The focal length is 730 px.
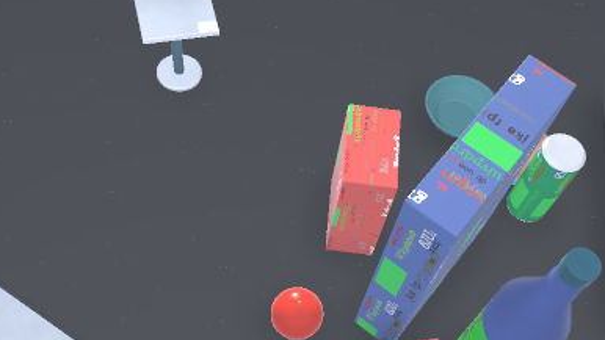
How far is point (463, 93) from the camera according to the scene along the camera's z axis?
1.03 meters

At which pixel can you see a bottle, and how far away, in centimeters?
[519,328], 64.8 centimeters

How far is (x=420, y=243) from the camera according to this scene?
2.073ft

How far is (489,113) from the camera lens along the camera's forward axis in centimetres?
65.7

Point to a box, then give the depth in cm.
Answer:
(364,179), 76.2 cm

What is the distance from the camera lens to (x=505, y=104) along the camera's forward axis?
0.66 m

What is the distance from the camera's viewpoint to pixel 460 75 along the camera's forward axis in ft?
3.35

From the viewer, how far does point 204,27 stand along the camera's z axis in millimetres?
857

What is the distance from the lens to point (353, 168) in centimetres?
76.8

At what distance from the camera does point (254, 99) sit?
100.9 centimetres
